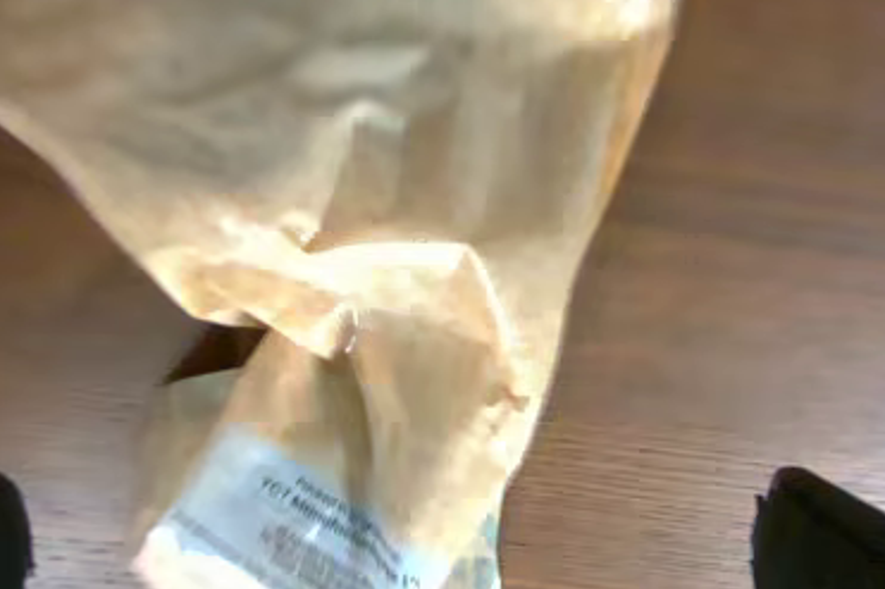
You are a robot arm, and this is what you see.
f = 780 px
Could you tell me the side and height adjustment to line the gripper up with the pale crinkled bag at 318,51? -> 2 cm left, 4 cm up
Robot self-check: advance 3.8 cm in gripper direction; still short of the pale crinkled bag at 318,51? Reply YES or NO. -> YES
